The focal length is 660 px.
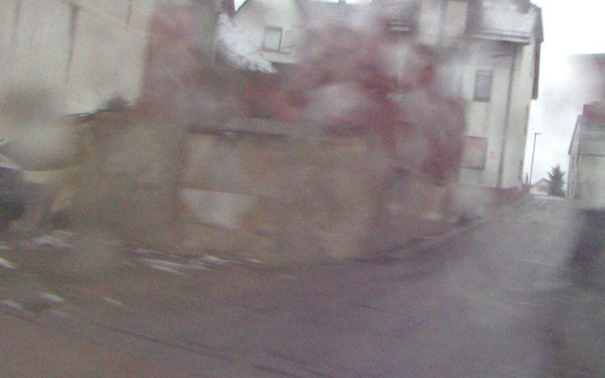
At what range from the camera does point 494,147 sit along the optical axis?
88.8 ft

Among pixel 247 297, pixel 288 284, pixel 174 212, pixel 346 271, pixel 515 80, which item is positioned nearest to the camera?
pixel 247 297

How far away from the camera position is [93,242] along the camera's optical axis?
11417 millimetres

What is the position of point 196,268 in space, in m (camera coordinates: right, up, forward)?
(-1.51, -1.11, 9.94)

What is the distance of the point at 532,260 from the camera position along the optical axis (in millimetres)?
12527

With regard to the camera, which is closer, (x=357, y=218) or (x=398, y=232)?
(x=357, y=218)

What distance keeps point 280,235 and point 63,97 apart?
7459 millimetres

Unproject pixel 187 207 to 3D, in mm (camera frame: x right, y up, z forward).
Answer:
(-1889, -302, 11493)

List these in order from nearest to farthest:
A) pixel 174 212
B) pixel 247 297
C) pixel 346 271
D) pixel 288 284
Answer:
pixel 247 297
pixel 288 284
pixel 346 271
pixel 174 212

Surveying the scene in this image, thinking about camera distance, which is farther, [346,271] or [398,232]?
[398,232]

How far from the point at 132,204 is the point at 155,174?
639 millimetres

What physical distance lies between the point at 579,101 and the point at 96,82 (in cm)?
1358

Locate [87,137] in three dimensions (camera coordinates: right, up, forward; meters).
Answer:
(-3.64, 0.84, 12.08)

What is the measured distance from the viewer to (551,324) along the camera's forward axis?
735cm

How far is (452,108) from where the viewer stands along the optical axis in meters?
16.5

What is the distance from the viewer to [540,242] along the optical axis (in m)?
15.6

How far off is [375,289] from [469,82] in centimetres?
2058

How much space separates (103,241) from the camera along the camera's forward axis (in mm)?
11424

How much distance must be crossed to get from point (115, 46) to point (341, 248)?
948cm

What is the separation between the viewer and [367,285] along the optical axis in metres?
8.83

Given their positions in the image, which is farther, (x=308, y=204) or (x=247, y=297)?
(x=308, y=204)

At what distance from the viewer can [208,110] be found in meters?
11.5

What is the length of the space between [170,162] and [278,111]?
2.05m
